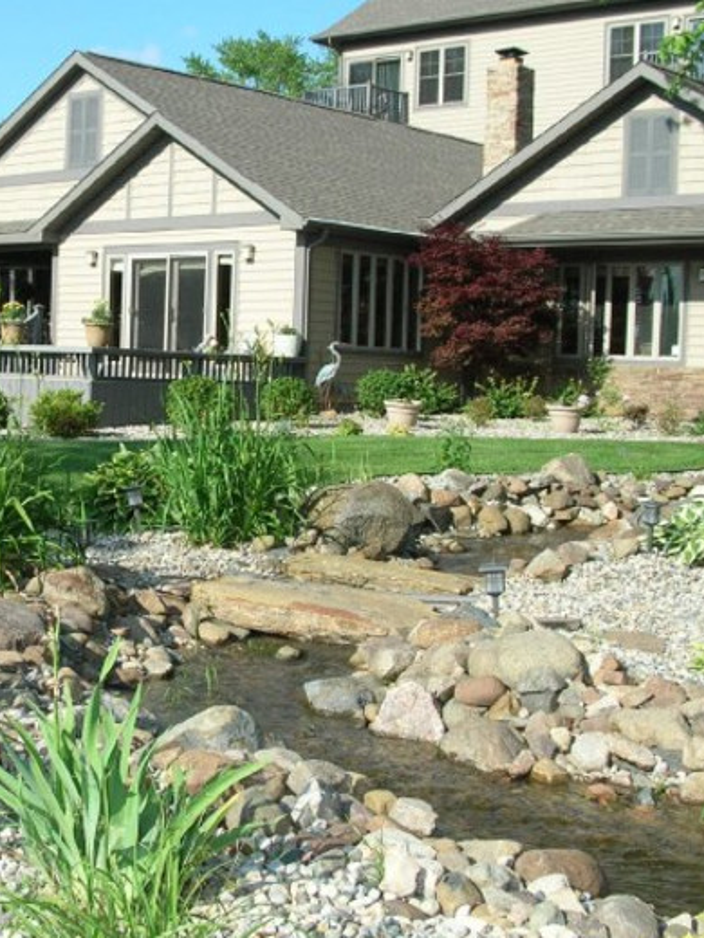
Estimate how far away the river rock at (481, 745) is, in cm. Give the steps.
Endpoints: (438, 745), (524, 745)
True size ~ 37.7 cm
Size in pixels = 524 - 438 = 86 px
Focal length ~ 1460 px
Depth = focal length * true size / size in pixels = 1460 * 37.7 / 86 = 640.0 cm
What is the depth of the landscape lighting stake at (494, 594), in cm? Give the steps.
Endpoints: (495, 563), (495, 619)
True size ~ 32.1 cm
Size in pixels = 619 - 563 = 56 px
Depth = focal length * true size / size in pixels = 1460 * 32.1 / 56 = 836.9 cm
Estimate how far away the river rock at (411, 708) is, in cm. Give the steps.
Endpoints: (369, 725), (444, 725)
True size ~ 34.9 cm
Size in pixels = 444 - 369 = 75 px
Depth = focal length * true size / size in pixels = 1460 * 34.9 / 75 = 679.4 cm
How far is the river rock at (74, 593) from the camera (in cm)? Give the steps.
Endpoints: (40, 577), (109, 598)
True size ~ 38.7 cm
Size in pixels = sqrt((109 - 40)**2 + (598 - 577)**2) = 72 px
Depth = focal length * true size / size in pixels = 1460 * 38.7 / 72 = 784.8 cm
